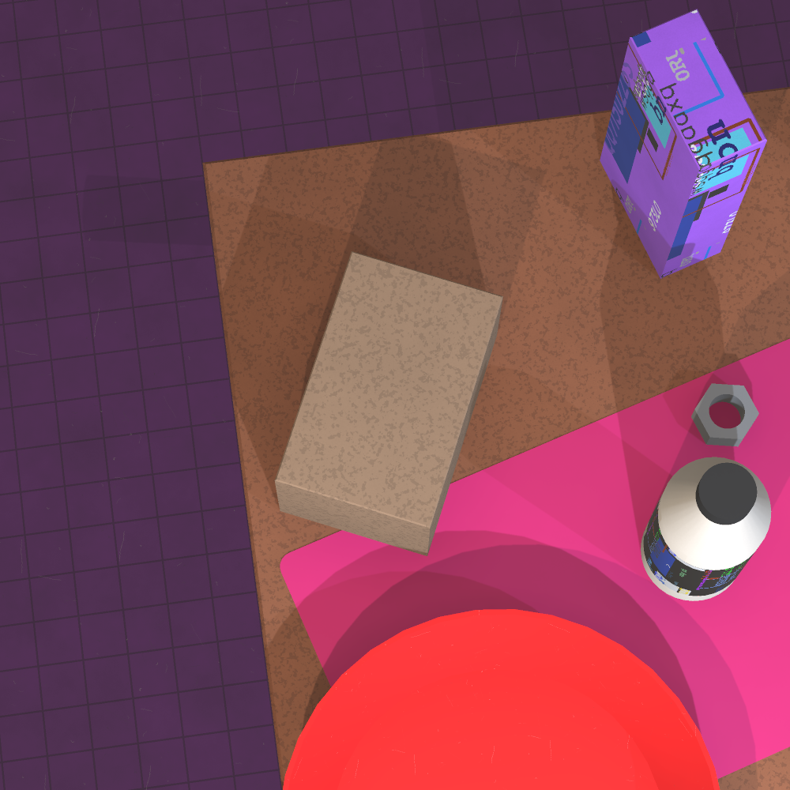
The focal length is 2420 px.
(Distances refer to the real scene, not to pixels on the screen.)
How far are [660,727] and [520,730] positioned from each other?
0.079 meters

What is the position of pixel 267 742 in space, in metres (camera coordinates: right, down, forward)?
(-0.112, 0.305, 2.123)

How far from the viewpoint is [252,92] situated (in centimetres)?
228.7

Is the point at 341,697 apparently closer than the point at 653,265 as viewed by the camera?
Yes

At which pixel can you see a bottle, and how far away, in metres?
(705, 528), 1.260 metres

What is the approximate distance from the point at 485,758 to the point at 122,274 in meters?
0.991

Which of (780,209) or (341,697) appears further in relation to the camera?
(780,209)

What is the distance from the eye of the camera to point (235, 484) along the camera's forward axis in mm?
2185

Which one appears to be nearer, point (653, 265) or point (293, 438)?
point (293, 438)

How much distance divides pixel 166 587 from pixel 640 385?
0.844m

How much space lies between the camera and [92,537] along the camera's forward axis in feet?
7.124

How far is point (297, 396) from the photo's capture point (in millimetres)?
1408

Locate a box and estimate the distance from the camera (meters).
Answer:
[680, 143], 1.267 meters

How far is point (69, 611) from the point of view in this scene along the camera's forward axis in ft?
7.065

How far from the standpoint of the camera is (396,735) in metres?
1.351

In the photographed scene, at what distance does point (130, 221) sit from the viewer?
88.66 inches

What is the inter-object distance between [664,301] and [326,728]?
1.065 ft

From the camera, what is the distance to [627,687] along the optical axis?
1335 mm

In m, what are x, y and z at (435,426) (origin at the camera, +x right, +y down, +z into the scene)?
(0.022, 0.018, 1.324)
